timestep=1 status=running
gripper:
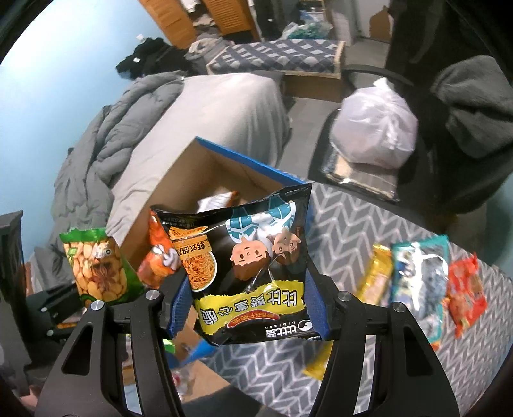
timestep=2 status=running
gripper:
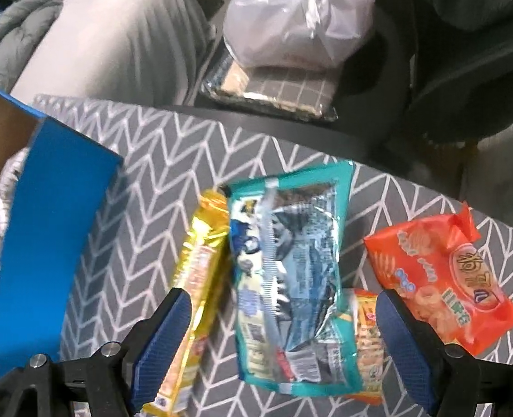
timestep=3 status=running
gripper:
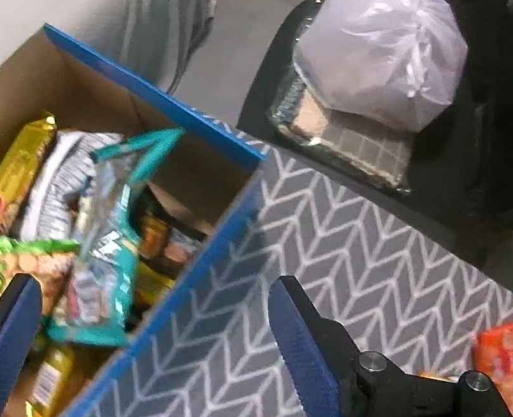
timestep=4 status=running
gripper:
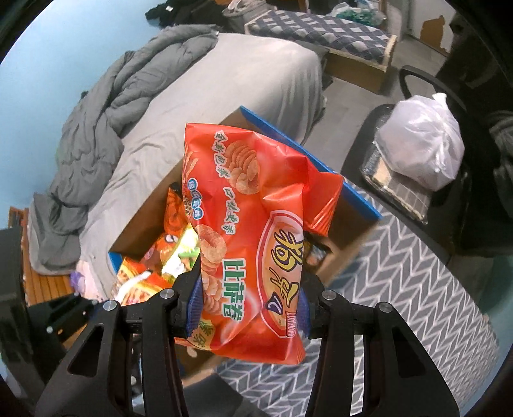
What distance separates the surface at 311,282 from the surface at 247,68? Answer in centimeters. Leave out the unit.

98.6

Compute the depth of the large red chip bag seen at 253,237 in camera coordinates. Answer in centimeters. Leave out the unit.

9.1

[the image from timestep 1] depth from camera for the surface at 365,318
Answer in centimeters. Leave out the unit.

5.8

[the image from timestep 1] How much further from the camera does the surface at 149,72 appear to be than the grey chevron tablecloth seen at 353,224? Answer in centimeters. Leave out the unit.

97.8

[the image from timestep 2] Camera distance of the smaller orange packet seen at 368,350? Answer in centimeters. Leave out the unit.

15.5

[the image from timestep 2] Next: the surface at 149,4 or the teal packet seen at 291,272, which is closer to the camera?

teal packet seen at 291,272

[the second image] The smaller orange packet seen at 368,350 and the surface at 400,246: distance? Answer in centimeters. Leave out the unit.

7.4

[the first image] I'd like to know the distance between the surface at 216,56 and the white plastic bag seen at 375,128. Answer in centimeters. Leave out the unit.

173.4

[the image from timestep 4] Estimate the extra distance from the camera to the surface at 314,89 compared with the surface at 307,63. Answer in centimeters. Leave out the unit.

12.0

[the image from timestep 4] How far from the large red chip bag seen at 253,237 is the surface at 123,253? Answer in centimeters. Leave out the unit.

29.4

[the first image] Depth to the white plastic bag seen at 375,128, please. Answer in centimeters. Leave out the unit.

40.0

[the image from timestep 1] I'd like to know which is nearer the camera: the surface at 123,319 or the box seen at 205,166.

surface at 123,319

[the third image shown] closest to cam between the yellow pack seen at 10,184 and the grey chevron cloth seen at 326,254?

yellow pack

